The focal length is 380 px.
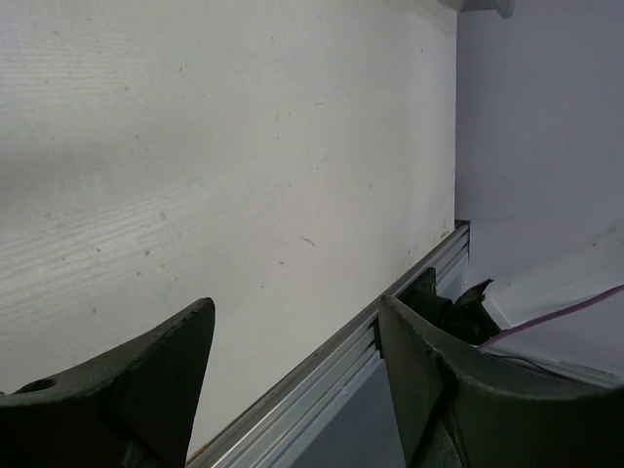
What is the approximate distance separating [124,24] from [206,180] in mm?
115

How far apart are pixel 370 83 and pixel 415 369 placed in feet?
1.408

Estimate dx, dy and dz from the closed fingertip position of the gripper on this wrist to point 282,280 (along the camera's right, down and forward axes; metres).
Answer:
(-0.029, 0.019, 0.239)

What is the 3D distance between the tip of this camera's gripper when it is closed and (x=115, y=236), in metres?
0.166

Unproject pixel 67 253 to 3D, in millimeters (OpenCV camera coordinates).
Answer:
(-154, 10, 231)

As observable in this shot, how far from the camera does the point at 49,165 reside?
21.7 centimetres

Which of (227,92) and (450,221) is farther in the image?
(450,221)

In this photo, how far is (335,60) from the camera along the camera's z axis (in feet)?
1.334

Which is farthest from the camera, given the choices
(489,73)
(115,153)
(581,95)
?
(489,73)

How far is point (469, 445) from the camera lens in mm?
67

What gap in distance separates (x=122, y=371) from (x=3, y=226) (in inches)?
7.26

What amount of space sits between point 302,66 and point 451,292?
0.586 m

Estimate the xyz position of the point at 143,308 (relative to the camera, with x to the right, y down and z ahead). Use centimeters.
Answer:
(-12.7, 5.2, 27.4)

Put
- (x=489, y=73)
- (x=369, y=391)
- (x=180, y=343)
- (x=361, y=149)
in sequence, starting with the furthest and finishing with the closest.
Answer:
(x=489, y=73) > (x=369, y=391) > (x=361, y=149) > (x=180, y=343)

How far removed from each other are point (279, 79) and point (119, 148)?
0.533 feet

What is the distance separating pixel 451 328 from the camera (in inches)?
21.14

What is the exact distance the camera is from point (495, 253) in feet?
2.643

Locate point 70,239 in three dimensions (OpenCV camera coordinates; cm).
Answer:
(-15.2, 0.1, 23.1)

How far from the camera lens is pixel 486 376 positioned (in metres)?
0.072

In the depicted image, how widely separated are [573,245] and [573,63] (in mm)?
320

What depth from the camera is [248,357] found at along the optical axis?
1.193 ft

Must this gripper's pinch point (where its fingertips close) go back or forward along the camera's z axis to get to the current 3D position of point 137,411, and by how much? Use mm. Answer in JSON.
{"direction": "back", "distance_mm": 66}

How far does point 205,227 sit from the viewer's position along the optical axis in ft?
1.005

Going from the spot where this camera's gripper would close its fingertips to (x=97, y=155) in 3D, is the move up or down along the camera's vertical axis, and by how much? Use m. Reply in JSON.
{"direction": "up", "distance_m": 0.076}

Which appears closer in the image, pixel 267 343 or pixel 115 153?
pixel 115 153

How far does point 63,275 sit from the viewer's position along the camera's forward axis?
0.757 ft
